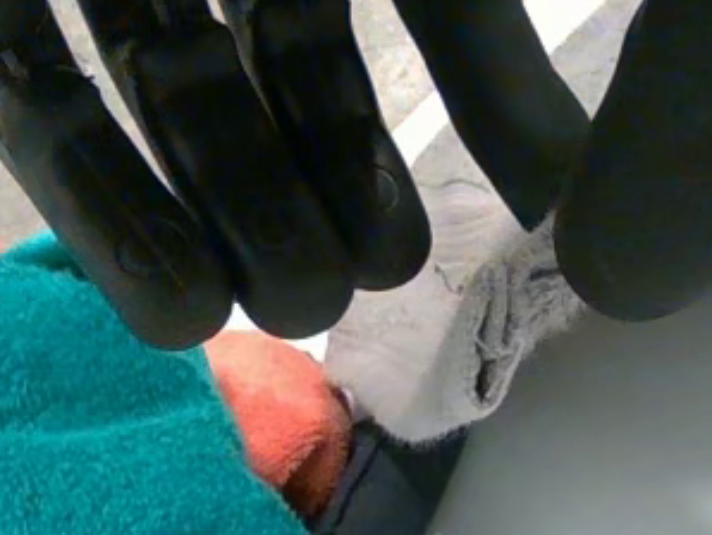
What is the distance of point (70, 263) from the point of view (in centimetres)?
25.0

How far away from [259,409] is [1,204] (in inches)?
13.22

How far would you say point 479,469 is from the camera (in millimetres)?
295

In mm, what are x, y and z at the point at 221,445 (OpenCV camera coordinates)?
(-31, 41, 215)

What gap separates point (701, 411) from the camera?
24.8 cm

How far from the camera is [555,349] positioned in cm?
30.9

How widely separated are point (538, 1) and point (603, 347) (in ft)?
1.222

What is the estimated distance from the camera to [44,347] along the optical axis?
22.7cm

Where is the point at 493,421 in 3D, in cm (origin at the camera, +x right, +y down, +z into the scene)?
(4.6, 5.1, 30.7)

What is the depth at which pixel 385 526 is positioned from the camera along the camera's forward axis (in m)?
0.287

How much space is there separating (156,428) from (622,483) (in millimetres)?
126

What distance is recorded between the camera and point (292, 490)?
11.93 inches

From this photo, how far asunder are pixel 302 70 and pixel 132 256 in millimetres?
37

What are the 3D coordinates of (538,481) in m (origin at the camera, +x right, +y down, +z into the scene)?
(0.054, 0.064, 0.273)

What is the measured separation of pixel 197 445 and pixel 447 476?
117 mm

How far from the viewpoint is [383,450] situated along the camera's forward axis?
0.308 metres

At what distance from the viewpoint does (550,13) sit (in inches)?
22.72
